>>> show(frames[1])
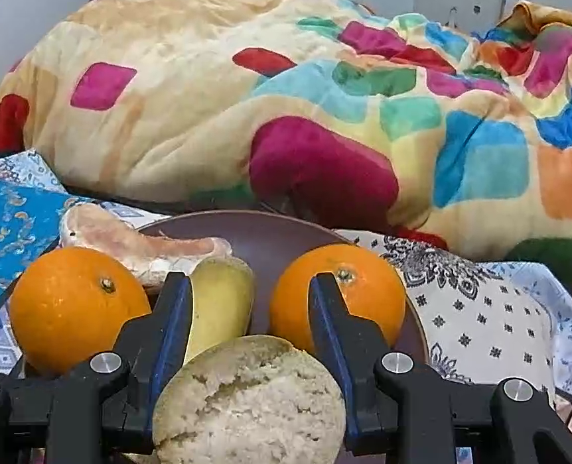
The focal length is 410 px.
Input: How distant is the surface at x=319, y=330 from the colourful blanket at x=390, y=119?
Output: 41.1 centimeters.
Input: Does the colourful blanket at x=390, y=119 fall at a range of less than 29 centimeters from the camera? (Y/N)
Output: N.
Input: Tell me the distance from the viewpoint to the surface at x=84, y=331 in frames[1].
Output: 14.5 centimeters.
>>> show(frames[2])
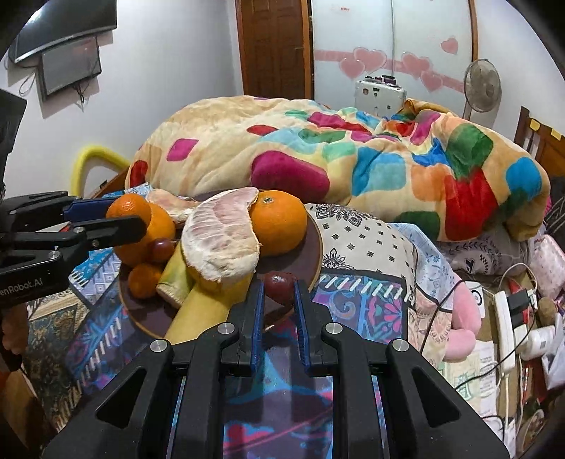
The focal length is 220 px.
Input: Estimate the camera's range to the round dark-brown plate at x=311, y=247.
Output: 18.3 centimeters.
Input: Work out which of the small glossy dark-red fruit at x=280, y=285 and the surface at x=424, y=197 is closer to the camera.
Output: The small glossy dark-red fruit at x=280, y=285.
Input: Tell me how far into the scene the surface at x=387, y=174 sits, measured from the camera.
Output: 39.4 centimeters.
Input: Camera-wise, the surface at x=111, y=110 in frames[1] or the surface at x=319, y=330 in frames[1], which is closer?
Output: The surface at x=319, y=330 in frames[1].
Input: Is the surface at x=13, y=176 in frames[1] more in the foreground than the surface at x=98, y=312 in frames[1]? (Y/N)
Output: N.
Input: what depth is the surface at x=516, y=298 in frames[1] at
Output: 23.3 centimeters.
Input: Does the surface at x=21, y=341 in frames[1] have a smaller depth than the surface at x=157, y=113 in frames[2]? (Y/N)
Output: Y.
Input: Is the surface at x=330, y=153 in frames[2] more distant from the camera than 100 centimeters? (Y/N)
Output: N.
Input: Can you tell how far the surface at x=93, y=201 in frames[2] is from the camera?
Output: 12.1 centimeters.
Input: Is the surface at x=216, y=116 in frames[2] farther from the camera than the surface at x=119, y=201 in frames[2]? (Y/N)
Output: Y.
